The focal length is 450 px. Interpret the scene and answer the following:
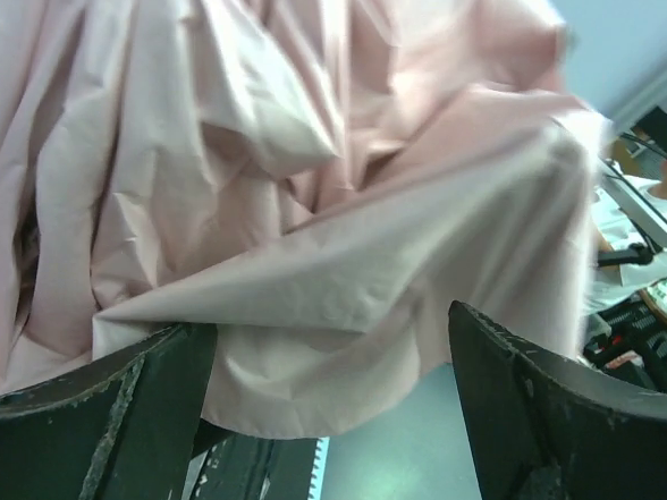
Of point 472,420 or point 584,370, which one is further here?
point 472,420

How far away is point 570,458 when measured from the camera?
0.07 meters

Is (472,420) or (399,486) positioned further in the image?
(399,486)

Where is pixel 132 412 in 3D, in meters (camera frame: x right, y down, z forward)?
(-0.040, 0.032, 0.087)

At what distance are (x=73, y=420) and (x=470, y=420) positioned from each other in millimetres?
96

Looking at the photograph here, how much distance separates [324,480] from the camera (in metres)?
0.48

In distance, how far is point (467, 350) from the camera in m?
0.12

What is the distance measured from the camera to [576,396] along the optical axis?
0.07 metres

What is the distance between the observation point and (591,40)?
0.61 metres

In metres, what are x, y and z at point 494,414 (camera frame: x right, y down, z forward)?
(0.037, 0.038, 0.102)

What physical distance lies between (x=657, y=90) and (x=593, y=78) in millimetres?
88

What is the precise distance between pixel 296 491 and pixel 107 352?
0.41 metres

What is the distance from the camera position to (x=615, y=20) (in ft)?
1.91

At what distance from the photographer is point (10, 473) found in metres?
0.06

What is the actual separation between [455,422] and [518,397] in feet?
2.19

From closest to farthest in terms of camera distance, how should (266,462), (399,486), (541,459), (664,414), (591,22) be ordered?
(664,414)
(541,459)
(266,462)
(399,486)
(591,22)

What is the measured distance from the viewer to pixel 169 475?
10.6cm

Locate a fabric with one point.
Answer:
[307,152]
